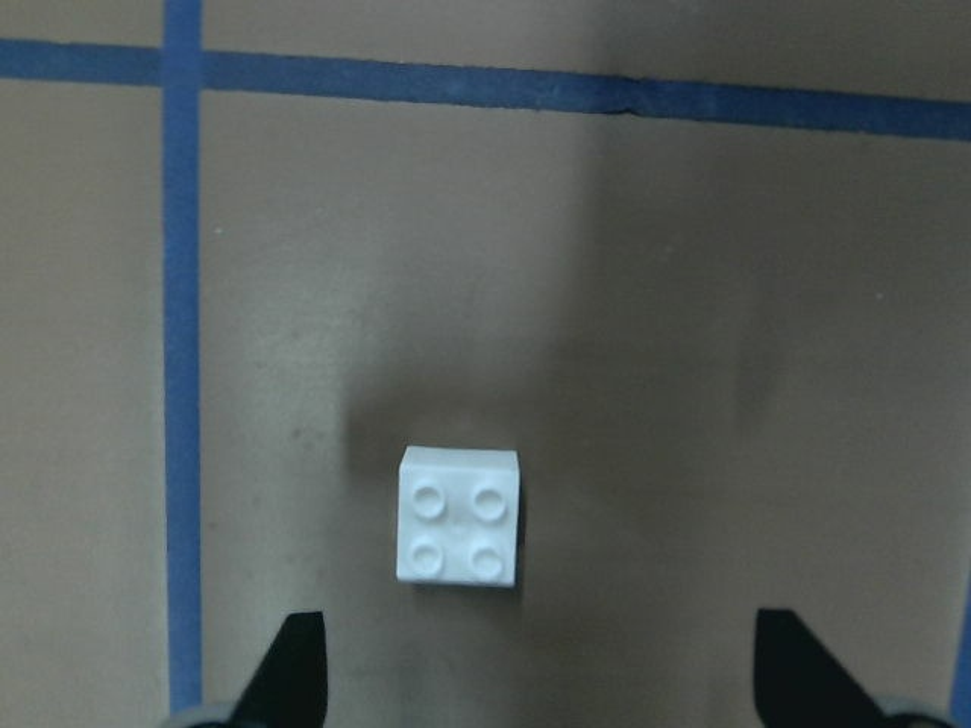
Operator: Give the horizontal offset in the image from the fingertips to the block. Roughly is fine. Spell it out.
Robot: two centimetres left
Operator: Determine the vertical component, in the gripper camera image, of the block's offset from the gripper's pointing line. Roughly is fine. Spell it out.
Robot: two centimetres up
Operator: Is the block beyond where the jaws end up after a 2 centimetres advance along their pointing direction?
Robot: yes
